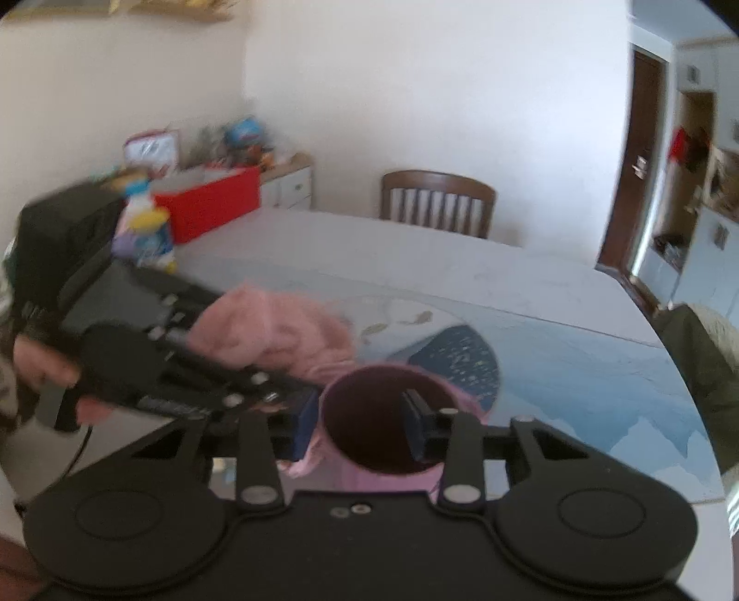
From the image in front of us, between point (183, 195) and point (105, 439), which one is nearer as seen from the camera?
point (105, 439)

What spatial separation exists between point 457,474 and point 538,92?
4.668ft

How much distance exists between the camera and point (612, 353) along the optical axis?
0.387 m

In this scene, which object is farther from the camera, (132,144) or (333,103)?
(333,103)

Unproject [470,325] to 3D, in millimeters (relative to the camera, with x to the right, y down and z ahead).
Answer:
(139, 10, 433)

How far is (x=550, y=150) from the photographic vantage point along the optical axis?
108.5cm

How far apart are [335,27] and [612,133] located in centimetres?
119.0

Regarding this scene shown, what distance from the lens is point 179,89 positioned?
2.968 ft

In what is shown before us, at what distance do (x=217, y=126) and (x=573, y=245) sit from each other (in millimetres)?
1570

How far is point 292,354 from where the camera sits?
20.4cm

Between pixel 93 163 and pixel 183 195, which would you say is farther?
pixel 93 163

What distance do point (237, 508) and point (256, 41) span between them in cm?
170.2

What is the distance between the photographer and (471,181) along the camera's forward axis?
1207 mm

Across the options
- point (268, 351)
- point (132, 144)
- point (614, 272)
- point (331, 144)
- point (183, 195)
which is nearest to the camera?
point (268, 351)

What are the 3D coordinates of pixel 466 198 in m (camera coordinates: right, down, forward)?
(0.409, -0.476, 1.268)

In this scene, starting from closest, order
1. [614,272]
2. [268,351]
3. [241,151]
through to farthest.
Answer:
[268,351]
[241,151]
[614,272]

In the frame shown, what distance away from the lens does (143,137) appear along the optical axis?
69.8 cm

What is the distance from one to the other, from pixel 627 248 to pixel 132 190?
11.249 ft

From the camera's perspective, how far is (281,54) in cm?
112.6

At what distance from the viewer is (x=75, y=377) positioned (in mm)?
128

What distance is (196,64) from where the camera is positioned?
921 millimetres

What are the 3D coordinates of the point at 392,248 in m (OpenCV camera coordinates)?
(0.054, -0.131, 0.635)

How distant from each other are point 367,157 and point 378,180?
4.20 inches
